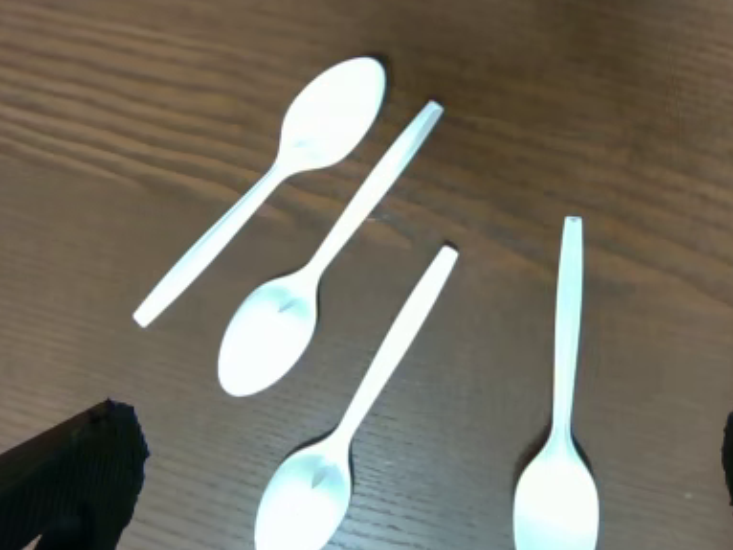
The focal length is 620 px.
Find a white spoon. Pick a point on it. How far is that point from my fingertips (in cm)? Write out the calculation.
Where the fingertips would meet: pixel (419, 438), depth: about 9.5 cm
White spoon: pixel (270, 330), depth: about 29.4 cm
Forward = object depth - fingertip depth = 29.4 - 9.5 = 19.9 cm
Right of the fingertips: about -7.2 cm
Down from the fingertips: about 1.9 cm
Straight-line distance = sqrt(forward^2 + right^2 + down^2) = sqrt(19.9^2 + (-7.2)^2 + 1.9^2) = 21.2 cm
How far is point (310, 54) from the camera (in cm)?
31.1
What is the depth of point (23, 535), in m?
0.072
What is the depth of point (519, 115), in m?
0.304
